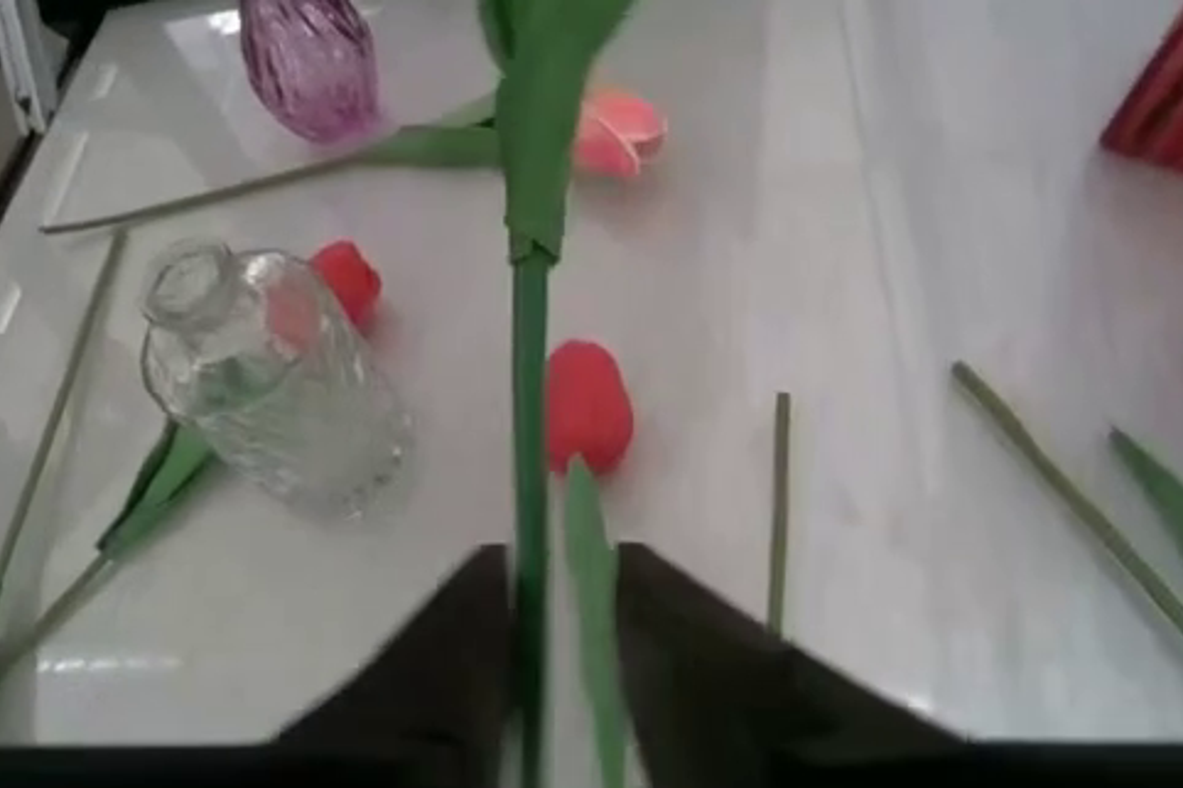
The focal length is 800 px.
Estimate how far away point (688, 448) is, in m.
0.273
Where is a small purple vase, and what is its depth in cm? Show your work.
Location: (310, 60)
Endpoints: (248, 74), (373, 66)
Apparent size = sqrt((373 - 248)^2 + (74 - 66)^2) = 125 px
Real size: about 5.7 cm
Depth = focal length * real size / apparent size = 800 * 5.7 / 125 = 36.5 cm
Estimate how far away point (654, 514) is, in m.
0.265
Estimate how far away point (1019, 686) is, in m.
0.215
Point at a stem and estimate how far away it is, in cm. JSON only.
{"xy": [970, 381], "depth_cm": 25.5}
